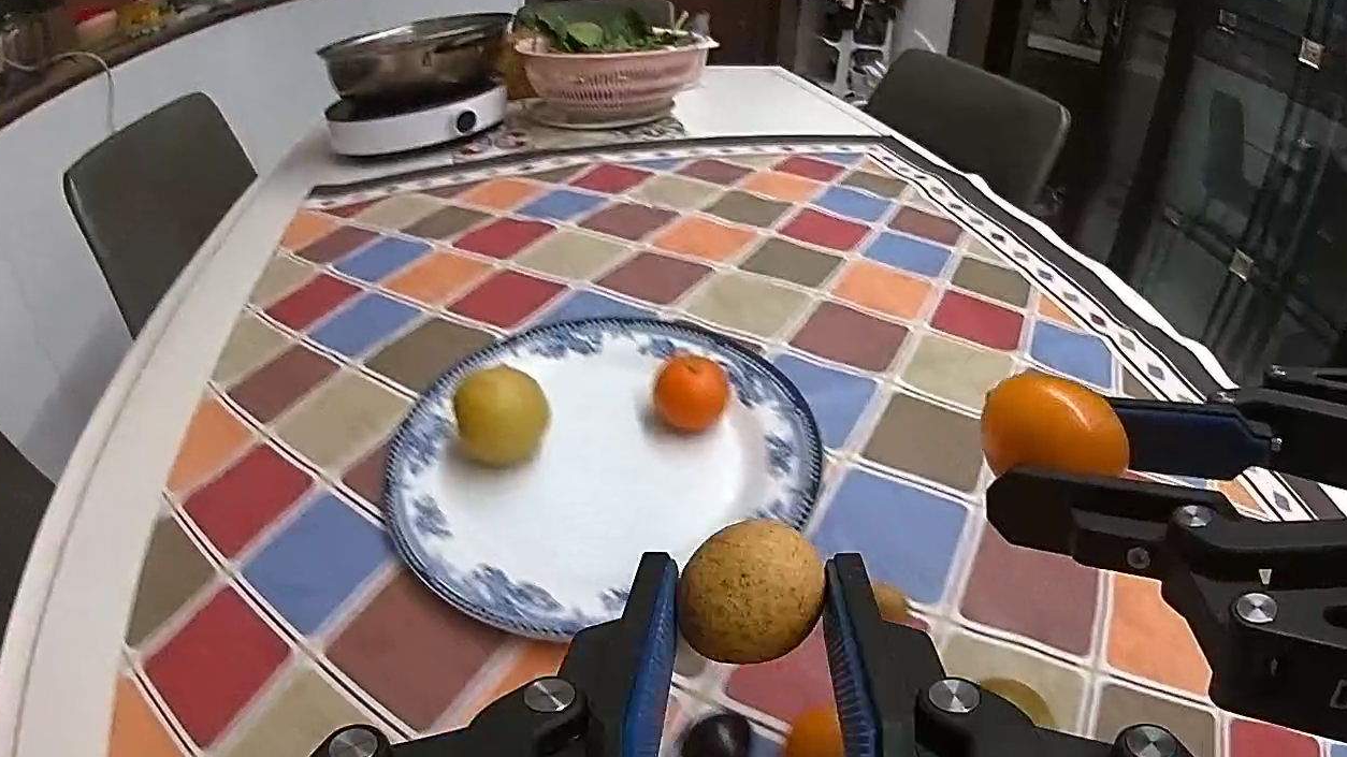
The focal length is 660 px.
Q: Turn this photo 90° to the right: does the yellow fruit near <501, 416> end up below or above the tan speckled round fruit near <751, 590>?
A: above
Q: A list of the two items meant to run from right to left was accidentally written left to right. Which item heads that mistaken list, the dark plum near <713, 747> or the yellow fruit near <501, 416>?
A: the yellow fruit
Q: Would the steel pot near <414, 89> be cut away before the middle if you cropped the photo bit by bit from its right side?
A: no
